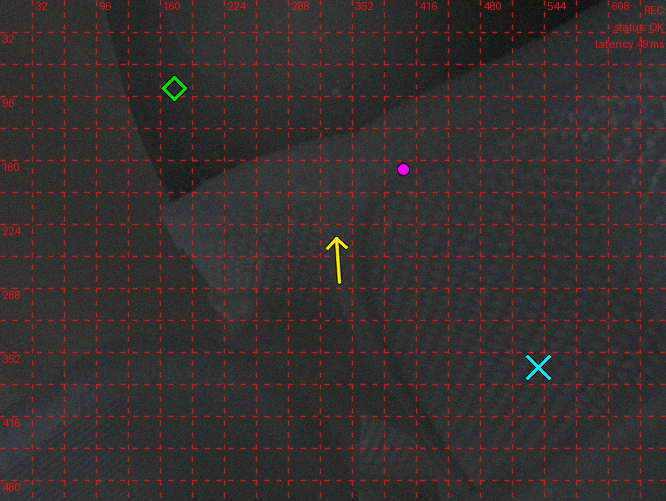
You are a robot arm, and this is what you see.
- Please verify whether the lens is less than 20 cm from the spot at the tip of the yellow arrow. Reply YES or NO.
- YES
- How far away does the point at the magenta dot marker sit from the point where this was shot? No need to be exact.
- 8 cm
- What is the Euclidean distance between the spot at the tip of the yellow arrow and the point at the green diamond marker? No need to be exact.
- 3 cm
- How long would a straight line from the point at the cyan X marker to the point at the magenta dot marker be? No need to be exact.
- 3 cm
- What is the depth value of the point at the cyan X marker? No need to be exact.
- 9 cm
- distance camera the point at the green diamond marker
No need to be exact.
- 11 cm
